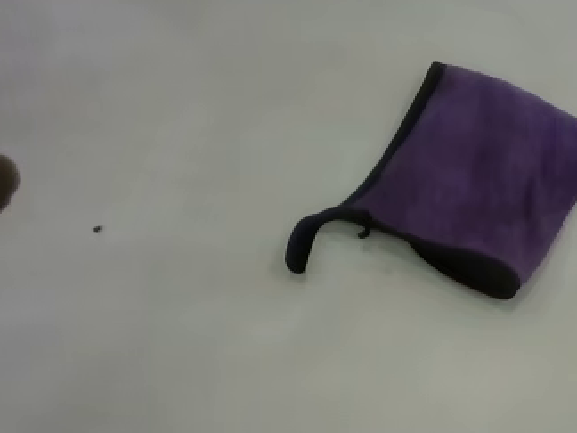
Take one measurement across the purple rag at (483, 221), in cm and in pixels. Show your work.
Actual size ≈ 10.4 cm
Opposite edges: (381, 159), (542, 258)
Size in the image = √((542 − 381)² + (258 − 159)²) = 189 px
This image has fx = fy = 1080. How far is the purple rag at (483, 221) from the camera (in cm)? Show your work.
Distance = focal length × actual size ÷ size in the image = 1080 × 10.4 ÷ 189 = 59.4 cm
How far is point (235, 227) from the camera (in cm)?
56.2
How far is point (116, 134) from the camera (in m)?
0.59
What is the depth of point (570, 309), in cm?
54.4
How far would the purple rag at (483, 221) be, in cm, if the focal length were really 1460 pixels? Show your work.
Distance = focal length × actual size ÷ size in the image = 1460 × 10.4 ÷ 189 = 80.3 cm
